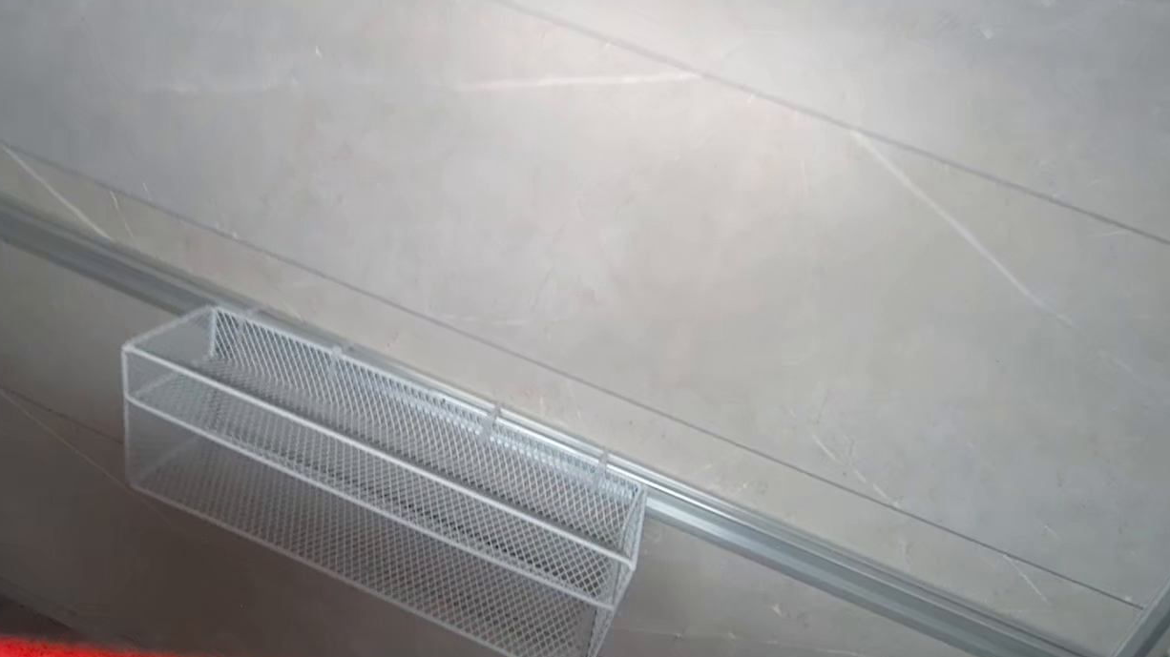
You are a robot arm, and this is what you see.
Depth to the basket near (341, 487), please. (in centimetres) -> 51 centimetres
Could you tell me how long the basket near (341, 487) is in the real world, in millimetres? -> 433 millimetres
